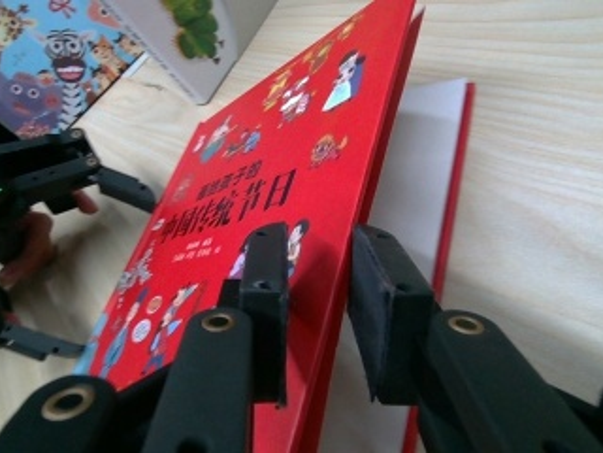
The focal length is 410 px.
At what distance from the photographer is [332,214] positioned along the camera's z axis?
0.104m

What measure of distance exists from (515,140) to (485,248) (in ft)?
0.163

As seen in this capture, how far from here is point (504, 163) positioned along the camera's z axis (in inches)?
6.53

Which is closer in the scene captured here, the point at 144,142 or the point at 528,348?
the point at 528,348

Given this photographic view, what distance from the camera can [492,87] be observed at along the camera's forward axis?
188mm

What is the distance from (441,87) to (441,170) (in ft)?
0.168

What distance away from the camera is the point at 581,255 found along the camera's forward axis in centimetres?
13.6

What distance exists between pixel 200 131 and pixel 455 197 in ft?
0.569

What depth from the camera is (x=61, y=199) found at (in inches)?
10.26

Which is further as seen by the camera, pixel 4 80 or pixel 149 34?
pixel 4 80

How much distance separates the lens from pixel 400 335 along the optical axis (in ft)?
0.234

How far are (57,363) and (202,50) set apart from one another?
229mm

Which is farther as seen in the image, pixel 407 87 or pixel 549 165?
pixel 407 87

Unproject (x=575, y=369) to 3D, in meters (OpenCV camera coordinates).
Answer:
(0.078, 0.041, 0.121)

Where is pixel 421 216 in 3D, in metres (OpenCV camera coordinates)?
(0.048, -0.004, 0.169)

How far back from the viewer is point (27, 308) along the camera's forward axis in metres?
0.284

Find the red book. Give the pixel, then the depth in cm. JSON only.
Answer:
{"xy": [276, 189], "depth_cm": 15.4}

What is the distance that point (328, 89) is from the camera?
6.60 inches

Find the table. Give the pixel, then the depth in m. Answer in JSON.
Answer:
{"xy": [577, 189], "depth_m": 0.147}
